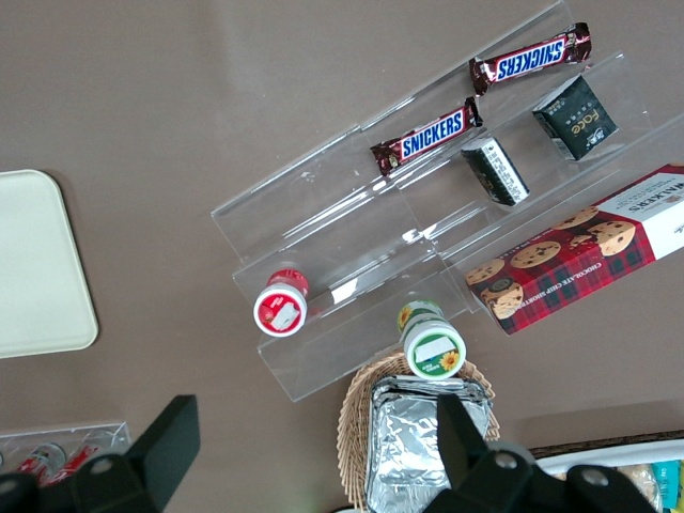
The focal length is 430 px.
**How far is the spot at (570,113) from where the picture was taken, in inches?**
The camera sees the spot at (570,113) at a depth of 17 in.

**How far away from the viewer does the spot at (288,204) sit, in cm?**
Looking through the camera, the spot at (288,204) is about 57 cm away.

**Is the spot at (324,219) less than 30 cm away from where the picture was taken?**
no

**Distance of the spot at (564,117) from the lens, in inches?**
Looking through the camera, the spot at (564,117) is about 17 in away.

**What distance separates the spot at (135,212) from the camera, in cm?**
The range from the camera to the spot at (135,212) is 57 cm.

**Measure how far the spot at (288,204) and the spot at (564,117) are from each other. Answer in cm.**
The actual distance between the spot at (288,204) and the spot at (564,117) is close to 34 cm.

